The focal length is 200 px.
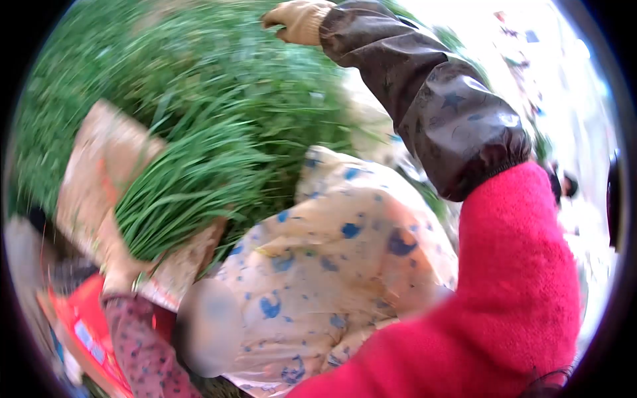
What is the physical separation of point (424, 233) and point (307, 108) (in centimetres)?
39.1

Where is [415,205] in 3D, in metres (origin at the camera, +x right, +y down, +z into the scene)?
(0.155, 0.007, 0.281)

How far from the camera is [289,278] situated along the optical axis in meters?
0.390

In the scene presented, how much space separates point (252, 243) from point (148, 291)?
276 mm

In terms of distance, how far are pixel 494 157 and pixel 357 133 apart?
499 mm

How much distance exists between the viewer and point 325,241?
0.371 metres

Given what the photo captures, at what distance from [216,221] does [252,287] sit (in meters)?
0.148

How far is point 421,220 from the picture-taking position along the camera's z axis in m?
0.274

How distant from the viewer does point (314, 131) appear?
51.0 cm

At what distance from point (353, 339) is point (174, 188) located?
0.388 meters

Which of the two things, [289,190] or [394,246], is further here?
[289,190]

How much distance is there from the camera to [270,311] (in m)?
0.317

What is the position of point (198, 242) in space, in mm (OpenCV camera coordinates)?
(-222, 81, 347)

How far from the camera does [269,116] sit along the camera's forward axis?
0.452 m

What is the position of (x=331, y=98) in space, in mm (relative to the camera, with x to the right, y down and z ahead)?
(51, -278, 502)

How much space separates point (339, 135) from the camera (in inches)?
22.04

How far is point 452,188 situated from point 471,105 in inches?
2.86

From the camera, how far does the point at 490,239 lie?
3.69 inches

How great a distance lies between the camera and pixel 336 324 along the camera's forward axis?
1.175 ft
